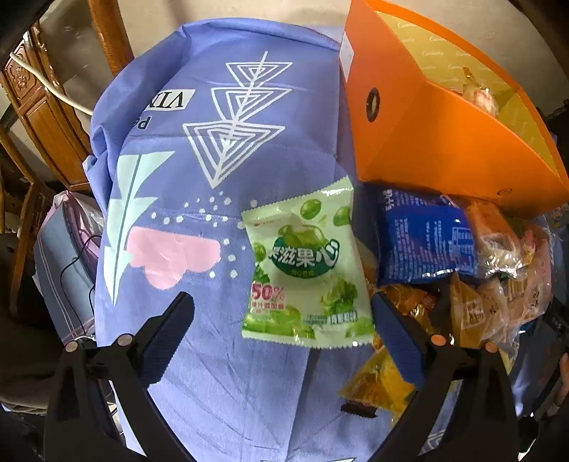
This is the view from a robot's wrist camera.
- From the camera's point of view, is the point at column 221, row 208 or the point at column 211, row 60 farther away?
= point at column 211, row 60
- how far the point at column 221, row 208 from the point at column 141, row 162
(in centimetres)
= 11.0
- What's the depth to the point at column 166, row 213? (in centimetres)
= 16.9
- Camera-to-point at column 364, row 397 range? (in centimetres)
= 9.6
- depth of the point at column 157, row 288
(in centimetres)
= 15.4
